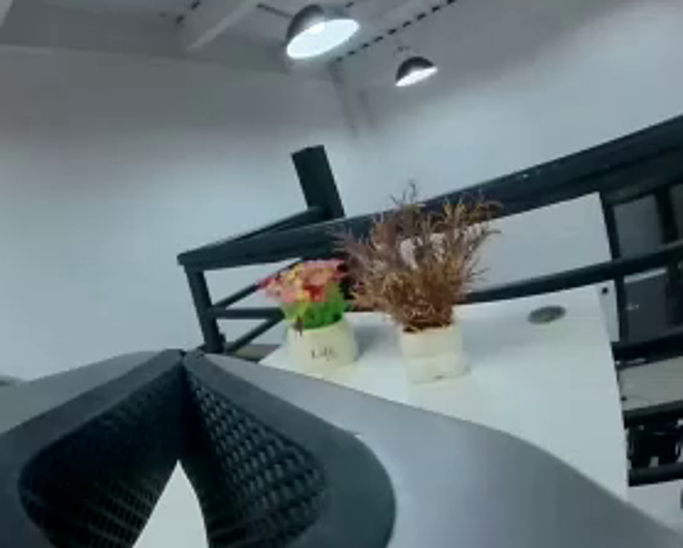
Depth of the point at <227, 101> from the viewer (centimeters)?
382.0 centimeters
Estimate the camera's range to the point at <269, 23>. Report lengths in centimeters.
392.6 centimeters
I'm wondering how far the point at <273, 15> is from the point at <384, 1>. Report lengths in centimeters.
152.8 centimeters
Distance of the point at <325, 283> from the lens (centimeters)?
73.9 centimeters
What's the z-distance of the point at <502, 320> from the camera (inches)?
30.6 inches
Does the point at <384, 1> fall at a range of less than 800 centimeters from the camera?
Yes
